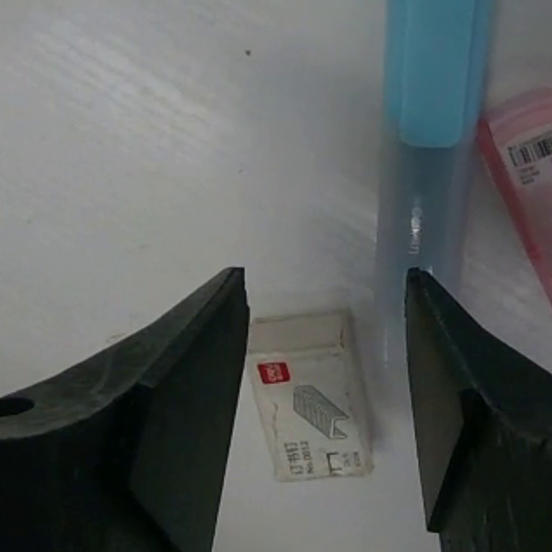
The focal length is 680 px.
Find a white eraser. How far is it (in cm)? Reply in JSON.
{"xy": [302, 363], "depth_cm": 19.4}
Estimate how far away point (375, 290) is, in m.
0.199
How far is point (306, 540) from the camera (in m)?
0.248
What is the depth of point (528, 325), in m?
0.201
